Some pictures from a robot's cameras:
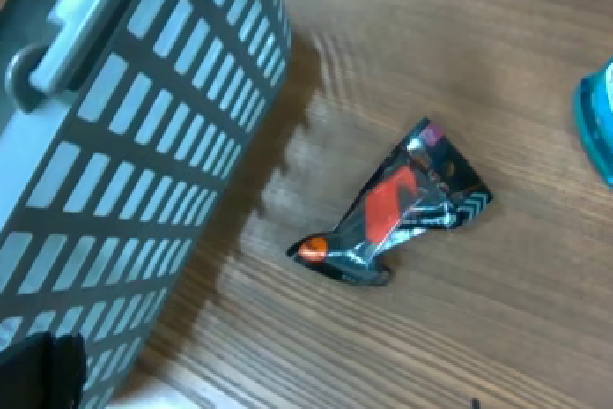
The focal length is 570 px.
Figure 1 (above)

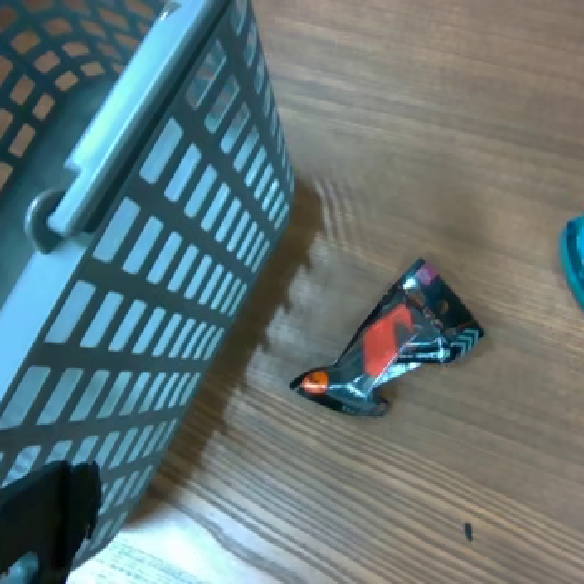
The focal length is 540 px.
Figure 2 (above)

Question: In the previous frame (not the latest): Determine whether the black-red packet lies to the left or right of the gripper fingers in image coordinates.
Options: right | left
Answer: right

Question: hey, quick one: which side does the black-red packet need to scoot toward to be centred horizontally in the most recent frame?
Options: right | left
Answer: left

